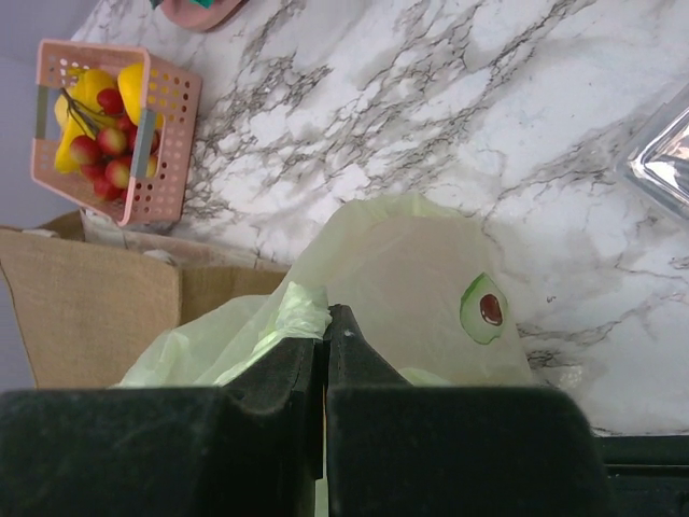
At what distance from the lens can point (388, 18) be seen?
0.39 metres

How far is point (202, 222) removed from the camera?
21.93 inches

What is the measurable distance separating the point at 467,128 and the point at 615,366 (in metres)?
0.22

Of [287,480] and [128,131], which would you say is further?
[128,131]

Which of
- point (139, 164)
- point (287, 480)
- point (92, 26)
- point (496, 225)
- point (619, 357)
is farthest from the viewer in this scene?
point (92, 26)

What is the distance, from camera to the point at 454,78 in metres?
0.36

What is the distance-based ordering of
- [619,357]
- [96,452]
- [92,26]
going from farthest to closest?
[92,26] > [619,357] > [96,452]

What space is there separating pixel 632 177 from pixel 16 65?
98.3 centimetres

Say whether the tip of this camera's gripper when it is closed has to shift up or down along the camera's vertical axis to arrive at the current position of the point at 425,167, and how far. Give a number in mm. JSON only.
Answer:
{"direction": "up", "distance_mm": 103}

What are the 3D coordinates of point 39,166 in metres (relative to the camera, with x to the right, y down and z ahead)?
(-0.479, -0.147, 0.650)

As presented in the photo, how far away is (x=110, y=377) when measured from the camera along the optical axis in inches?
18.93

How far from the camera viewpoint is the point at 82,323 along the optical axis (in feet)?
1.58

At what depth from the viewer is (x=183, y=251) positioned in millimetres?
509

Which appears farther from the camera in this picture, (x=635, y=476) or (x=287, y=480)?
(x=635, y=476)

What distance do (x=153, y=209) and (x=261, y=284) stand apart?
7.81 inches

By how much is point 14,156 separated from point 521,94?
0.82 meters

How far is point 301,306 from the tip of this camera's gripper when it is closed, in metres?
0.02

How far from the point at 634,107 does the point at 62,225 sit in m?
0.61

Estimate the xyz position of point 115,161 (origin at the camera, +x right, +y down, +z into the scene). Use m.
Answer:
(-0.309, -0.133, 0.558)

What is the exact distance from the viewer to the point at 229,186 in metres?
0.52

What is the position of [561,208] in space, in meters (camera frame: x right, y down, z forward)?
(0.163, -0.040, 0.320)

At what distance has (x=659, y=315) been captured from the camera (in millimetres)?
289

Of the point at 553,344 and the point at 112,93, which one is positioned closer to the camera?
the point at 553,344

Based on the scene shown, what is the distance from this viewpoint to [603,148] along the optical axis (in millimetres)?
303

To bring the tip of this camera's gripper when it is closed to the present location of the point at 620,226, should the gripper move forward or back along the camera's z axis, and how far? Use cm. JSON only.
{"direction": "forward", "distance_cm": 15.0}

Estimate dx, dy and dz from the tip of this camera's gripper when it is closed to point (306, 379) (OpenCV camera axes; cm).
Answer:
(-0.2, 0.4, -6.6)

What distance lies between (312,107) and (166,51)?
0.29 m
